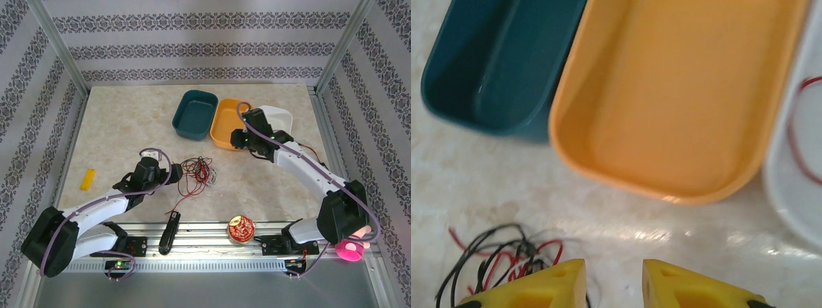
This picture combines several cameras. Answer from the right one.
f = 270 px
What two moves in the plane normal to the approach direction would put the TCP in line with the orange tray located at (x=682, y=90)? Right by 6.6 centimetres and up by 2.7 centimetres.
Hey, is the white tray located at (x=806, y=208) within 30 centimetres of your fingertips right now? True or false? True.
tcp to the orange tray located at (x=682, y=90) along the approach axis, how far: ~19.7 centimetres.
